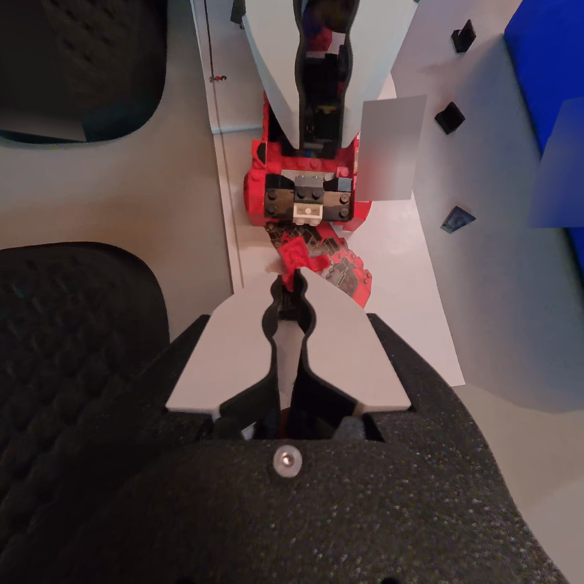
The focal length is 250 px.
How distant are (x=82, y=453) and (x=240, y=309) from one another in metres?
0.109

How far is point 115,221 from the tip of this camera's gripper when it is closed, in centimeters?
11.7

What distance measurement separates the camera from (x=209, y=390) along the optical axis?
0.068 meters

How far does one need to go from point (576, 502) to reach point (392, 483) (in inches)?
7.55

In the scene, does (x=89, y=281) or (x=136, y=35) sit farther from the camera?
(x=136, y=35)

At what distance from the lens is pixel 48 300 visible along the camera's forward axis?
13.0cm

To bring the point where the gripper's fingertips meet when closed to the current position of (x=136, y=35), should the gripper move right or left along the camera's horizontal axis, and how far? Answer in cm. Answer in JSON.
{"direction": "left", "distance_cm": 9.9}

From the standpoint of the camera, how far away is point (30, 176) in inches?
6.20

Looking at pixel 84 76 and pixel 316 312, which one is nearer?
pixel 316 312

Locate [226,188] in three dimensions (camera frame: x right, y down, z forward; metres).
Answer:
(-0.043, -0.068, 0.161)

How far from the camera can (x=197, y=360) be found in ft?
0.250

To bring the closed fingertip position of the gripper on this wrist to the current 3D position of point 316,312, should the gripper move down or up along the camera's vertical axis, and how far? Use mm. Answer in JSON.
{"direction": "down", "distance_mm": 18}

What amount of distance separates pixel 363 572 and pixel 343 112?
15.4 centimetres

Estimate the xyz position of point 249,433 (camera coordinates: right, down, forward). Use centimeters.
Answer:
(-2.4, 8.0, 13.8)

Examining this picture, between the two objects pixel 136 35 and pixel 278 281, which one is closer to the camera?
pixel 278 281

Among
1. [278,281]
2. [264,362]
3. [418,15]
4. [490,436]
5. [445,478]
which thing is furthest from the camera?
[418,15]

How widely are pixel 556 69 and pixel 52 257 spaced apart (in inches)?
12.64

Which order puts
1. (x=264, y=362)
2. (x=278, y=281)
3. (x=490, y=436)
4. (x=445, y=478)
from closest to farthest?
1. (x=445, y=478)
2. (x=264, y=362)
3. (x=278, y=281)
4. (x=490, y=436)

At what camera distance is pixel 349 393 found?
2.61 inches

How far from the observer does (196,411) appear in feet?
0.206

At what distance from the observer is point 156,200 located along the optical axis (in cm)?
15.9

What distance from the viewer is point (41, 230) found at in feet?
0.501

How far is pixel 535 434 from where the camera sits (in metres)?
0.146

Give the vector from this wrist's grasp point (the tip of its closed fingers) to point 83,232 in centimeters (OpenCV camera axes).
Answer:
(-12.9, -2.7, 1.0)

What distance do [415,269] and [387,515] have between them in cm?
14.2

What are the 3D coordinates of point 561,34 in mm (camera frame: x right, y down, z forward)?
(163, -156, 148)

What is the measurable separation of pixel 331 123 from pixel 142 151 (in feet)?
0.409
